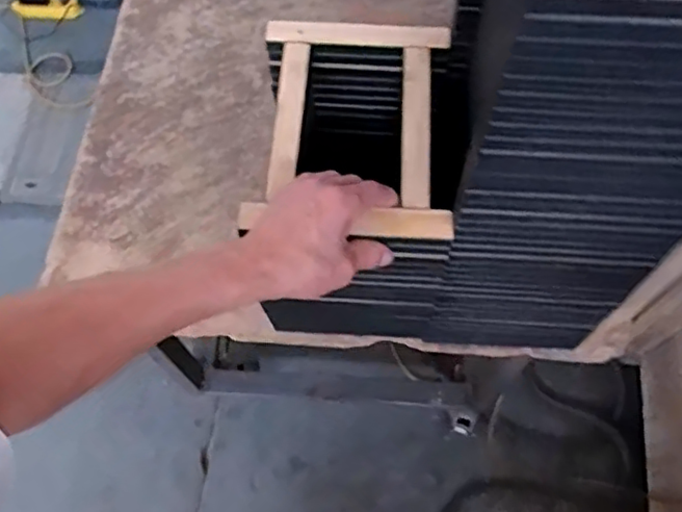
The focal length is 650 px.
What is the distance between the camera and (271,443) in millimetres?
1410

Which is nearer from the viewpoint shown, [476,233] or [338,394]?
[476,233]

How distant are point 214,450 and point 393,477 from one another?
0.397 meters

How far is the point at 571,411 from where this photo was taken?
1.455 meters

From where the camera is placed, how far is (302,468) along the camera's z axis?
141.1 centimetres

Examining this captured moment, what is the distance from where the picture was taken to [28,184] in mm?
1868

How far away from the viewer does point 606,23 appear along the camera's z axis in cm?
31.5

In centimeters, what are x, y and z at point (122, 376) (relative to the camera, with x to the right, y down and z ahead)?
(-47.9, 26.3, 141.9)

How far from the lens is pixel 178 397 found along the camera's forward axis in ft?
4.828

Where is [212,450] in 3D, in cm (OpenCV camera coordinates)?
(-28.4, 42.8, 143.4)

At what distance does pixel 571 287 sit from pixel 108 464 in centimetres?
116.7

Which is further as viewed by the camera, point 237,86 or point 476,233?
point 237,86

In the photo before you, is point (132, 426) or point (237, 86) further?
point (132, 426)

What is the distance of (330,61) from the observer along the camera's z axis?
2.161ft

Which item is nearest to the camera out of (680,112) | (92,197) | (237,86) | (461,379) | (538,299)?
(680,112)

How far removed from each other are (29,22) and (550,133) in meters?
2.259

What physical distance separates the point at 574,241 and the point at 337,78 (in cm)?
29.5

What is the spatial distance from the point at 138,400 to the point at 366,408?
1.663 ft

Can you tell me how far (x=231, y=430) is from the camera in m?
1.438

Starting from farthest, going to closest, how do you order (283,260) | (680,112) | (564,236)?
1. (564,236)
2. (283,260)
3. (680,112)

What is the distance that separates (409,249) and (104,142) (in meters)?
0.590

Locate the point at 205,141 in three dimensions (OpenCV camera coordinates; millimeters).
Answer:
(-199, -168, 950)

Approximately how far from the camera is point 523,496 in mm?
1429
